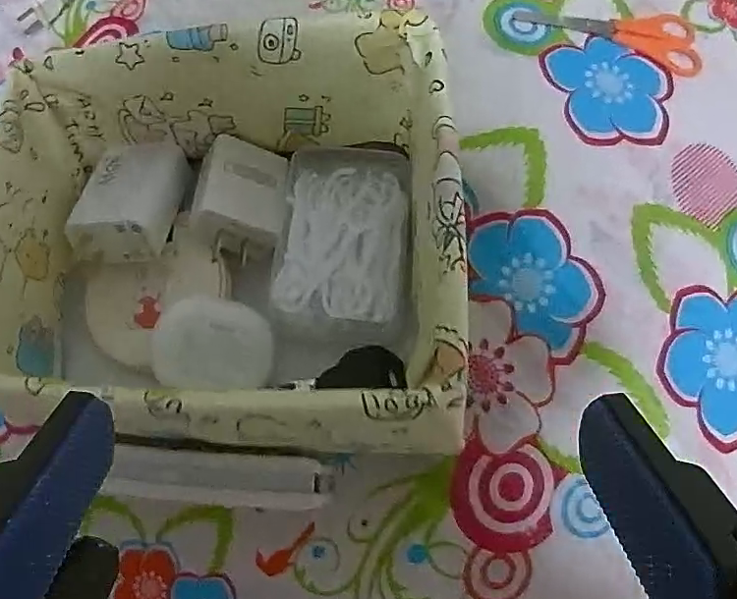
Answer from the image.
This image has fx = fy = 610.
front-most of pixel (182, 117), pixel (531, 97) ... Pixel (182, 117).
pixel (335, 440) vs pixel (126, 333) nearer ... Pixel (335, 440).
pixel (159, 287) ↔ pixel (335, 440) distance ... 5 in.
measured depth of pixel (514, 521) ... 10 in.
distance from camera to pixel (159, 287) ... 11 in.
